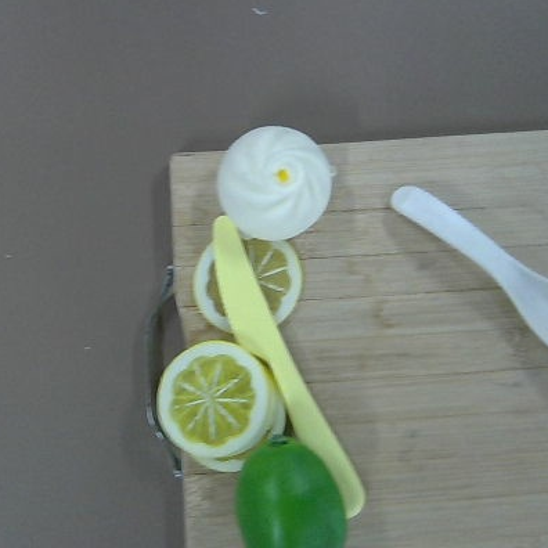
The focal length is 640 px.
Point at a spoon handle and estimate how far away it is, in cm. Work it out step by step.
Position in the image: (410, 201)
Endpoints: (396, 189), (512, 272)
Apparent size = √((512 − 396)² + (272 − 189)²) = 143 px
True size ≈ 7.3 cm
Depth = focal length × true size ÷ apparent size = 640 × 7.3 ÷ 143 = 32.7 cm
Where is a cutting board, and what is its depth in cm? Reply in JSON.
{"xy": [483, 443], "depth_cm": 34.9}
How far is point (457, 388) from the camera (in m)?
0.350
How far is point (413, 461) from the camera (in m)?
0.348
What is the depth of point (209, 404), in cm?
33.2
